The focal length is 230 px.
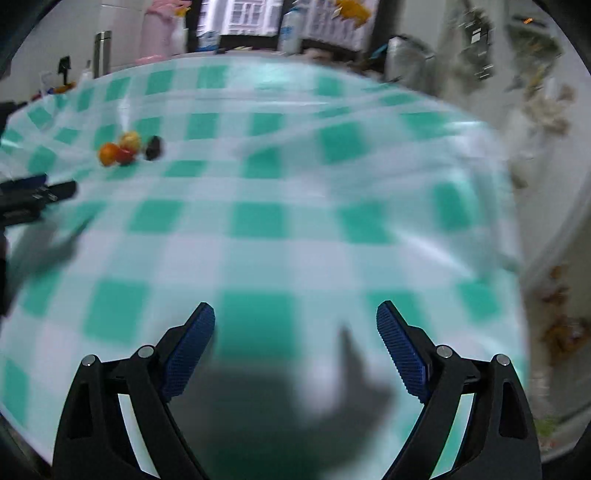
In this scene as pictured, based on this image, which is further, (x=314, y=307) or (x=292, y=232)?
(x=292, y=232)

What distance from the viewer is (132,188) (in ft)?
0.758

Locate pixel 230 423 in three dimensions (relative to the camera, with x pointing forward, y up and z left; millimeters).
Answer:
(93, -101, 37)

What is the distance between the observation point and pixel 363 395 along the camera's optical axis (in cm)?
11.6

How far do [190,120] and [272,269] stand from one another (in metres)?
0.326

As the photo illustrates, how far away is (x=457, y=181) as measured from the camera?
0.196 meters

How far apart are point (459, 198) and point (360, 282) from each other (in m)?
0.149

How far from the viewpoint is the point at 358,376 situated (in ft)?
0.411

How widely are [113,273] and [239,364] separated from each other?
13.1 cm

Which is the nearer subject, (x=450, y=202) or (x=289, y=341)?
(x=289, y=341)

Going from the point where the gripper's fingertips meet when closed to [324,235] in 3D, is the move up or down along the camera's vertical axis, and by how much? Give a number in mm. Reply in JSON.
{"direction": "up", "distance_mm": 44}

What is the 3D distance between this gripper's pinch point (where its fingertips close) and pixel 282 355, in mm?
36

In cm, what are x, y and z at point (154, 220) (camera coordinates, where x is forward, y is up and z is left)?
(19.7, 2.3, 14.4)

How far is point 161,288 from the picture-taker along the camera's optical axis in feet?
0.485

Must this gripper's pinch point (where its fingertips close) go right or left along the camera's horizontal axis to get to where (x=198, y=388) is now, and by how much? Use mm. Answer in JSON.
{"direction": "left", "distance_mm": 59}

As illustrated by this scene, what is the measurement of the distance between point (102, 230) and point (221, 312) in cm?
16.8

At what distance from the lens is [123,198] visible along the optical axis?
215 mm

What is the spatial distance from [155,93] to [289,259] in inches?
16.54

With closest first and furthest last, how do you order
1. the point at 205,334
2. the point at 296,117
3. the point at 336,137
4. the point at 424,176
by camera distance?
the point at 205,334 < the point at 424,176 < the point at 336,137 < the point at 296,117

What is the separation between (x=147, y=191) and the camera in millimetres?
230

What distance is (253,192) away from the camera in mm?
254

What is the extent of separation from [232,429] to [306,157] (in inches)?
11.10

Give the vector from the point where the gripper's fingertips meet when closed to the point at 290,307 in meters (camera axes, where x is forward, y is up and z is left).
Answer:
(0.028, -0.009, 0.006)

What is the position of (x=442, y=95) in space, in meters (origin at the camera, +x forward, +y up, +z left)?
(0.751, 0.719, -0.709)

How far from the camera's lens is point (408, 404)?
11.0 centimetres

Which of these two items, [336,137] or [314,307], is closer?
[314,307]

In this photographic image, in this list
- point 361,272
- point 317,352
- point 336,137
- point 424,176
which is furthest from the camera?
point 336,137
